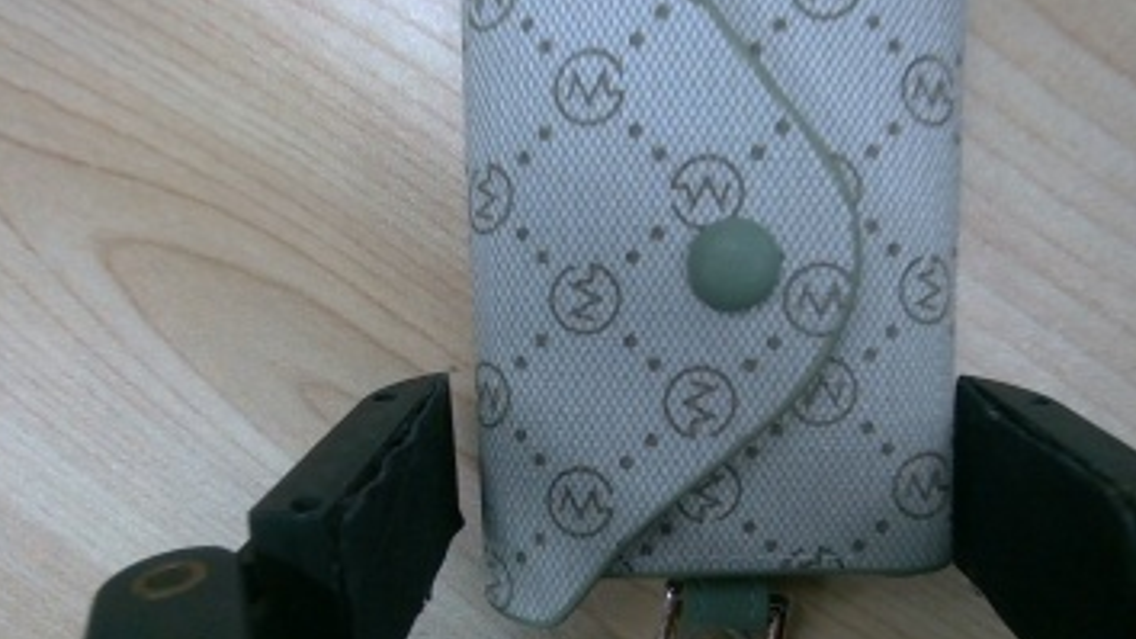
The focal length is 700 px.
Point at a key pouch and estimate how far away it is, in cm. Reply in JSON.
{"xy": [717, 126], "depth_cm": 7.9}
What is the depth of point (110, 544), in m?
0.116
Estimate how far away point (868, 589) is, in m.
0.108
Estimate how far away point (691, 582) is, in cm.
9.7
